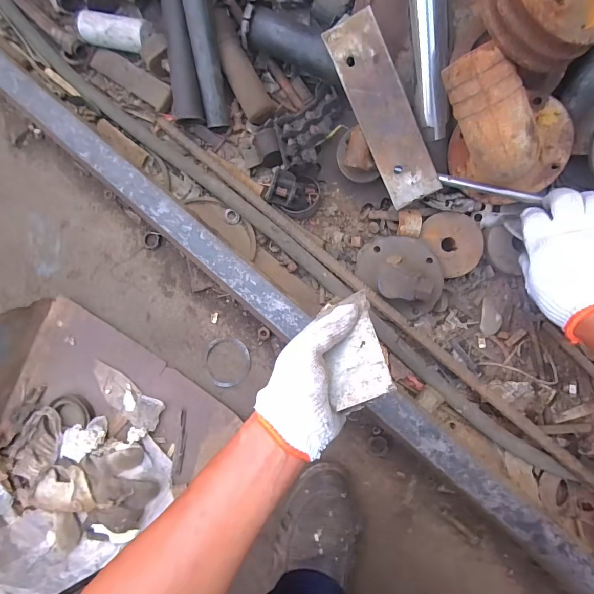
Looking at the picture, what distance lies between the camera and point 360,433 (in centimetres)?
49.6

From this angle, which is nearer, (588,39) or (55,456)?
(588,39)

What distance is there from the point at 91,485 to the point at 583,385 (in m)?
0.663

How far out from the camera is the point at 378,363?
12.68 inches

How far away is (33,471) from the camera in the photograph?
1.733 ft

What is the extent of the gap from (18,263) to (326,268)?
48.5 cm

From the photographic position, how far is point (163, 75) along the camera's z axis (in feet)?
1.694

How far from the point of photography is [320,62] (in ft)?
1.394

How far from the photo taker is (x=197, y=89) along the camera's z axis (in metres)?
0.491

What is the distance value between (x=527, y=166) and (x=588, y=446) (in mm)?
359

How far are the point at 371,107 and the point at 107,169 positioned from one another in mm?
336

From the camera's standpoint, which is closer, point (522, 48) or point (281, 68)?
point (522, 48)

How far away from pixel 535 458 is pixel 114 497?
542 millimetres

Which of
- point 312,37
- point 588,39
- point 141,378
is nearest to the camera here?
point 588,39

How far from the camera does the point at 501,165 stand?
0.357 metres

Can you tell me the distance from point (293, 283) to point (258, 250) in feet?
0.226

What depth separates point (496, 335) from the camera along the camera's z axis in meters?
0.467

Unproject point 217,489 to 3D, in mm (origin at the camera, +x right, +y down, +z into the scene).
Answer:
(-63, 153, 297)

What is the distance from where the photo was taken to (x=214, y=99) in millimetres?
489

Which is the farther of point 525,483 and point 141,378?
point 141,378

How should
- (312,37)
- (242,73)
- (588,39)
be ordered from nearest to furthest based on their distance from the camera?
1. (588,39)
2. (312,37)
3. (242,73)

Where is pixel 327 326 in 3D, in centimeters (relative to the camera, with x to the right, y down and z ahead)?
(2.8, 2.6, 33.4)

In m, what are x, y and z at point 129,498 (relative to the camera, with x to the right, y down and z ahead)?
(-0.229, 0.276, 0.516)
